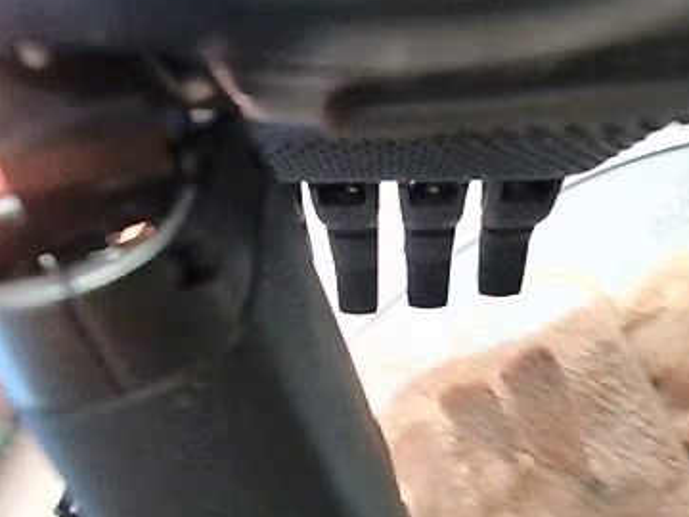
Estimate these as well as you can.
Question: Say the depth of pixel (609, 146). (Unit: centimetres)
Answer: 7.2 centimetres

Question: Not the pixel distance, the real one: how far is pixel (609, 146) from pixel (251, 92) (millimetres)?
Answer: 43 millimetres

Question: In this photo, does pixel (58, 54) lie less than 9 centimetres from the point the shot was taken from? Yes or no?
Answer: yes

